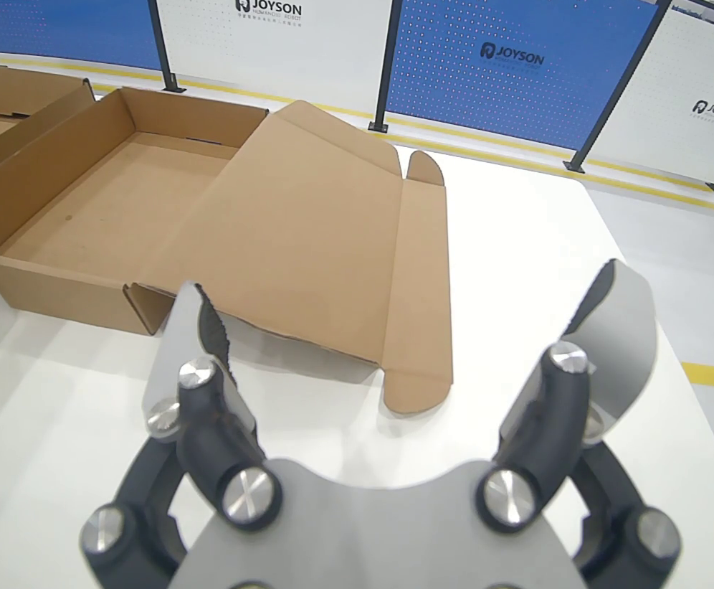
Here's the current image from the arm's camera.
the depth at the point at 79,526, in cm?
Somewhere near 22.5 cm.
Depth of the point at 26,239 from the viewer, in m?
0.360 m.
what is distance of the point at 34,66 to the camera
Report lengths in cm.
Around 231.2 cm.
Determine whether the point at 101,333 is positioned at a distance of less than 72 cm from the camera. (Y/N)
Y
